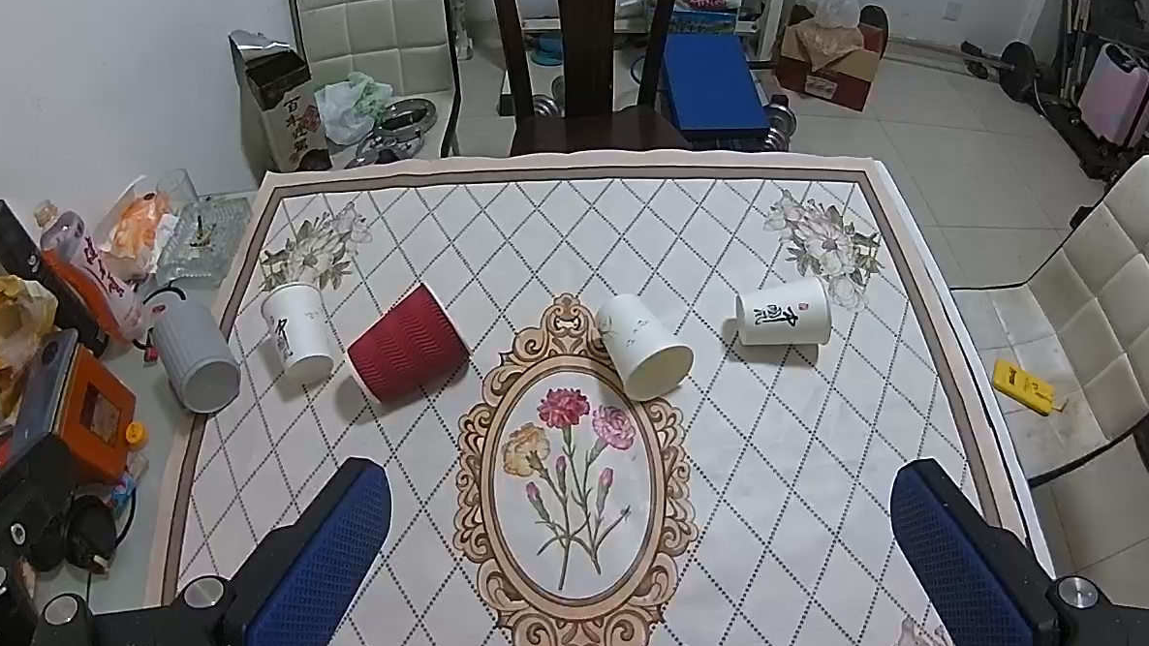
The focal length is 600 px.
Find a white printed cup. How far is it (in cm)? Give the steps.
Location: (792, 313)
Opposite edges: (736, 312), (830, 311)
Apparent span = √((830 - 736)² + (312 - 311)²) = 94 px
True span ≈ 9.6 cm
Depth = focal length × true span / apparent span = 600 × 9.6 / 94 = 61.3 cm
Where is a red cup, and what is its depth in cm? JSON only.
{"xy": [411, 349], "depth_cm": 52.5}
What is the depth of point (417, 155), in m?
1.24
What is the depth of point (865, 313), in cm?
66.0
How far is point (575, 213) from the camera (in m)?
0.73
